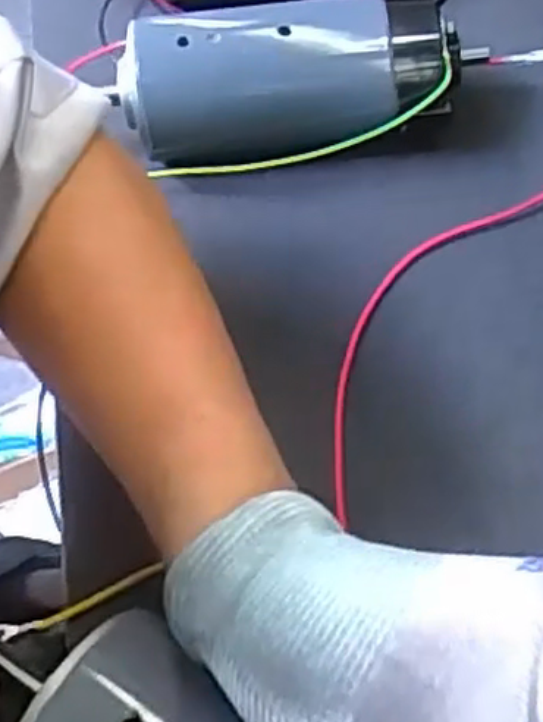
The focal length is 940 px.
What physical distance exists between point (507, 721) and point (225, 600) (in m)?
0.071

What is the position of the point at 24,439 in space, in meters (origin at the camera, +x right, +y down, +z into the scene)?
(-0.233, 0.071, 0.931)

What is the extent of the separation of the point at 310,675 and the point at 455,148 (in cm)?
34.0

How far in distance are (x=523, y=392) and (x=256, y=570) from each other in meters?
0.200

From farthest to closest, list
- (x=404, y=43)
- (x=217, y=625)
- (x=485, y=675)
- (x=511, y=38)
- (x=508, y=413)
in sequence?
(x=511, y=38), (x=404, y=43), (x=508, y=413), (x=217, y=625), (x=485, y=675)

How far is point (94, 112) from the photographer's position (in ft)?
1.107

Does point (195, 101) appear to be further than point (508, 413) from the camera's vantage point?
Yes

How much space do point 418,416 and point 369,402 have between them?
0.074 feet

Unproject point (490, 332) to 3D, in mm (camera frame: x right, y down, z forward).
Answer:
(98, -13, 419)

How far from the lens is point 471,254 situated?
0.446 metres

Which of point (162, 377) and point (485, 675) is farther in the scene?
point (162, 377)

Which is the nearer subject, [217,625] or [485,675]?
[485,675]

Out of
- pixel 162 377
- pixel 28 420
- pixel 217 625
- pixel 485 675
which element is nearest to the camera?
pixel 485 675

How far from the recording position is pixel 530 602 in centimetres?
21.4

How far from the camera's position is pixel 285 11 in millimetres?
463

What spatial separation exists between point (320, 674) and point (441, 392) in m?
0.204

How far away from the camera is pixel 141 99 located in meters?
0.472

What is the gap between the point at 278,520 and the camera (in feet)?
0.818

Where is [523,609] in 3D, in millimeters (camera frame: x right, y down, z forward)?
(56, 54, 213)

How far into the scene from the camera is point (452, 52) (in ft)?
1.528

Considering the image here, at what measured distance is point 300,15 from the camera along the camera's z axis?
0.463 metres

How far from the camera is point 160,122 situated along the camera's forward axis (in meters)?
0.474
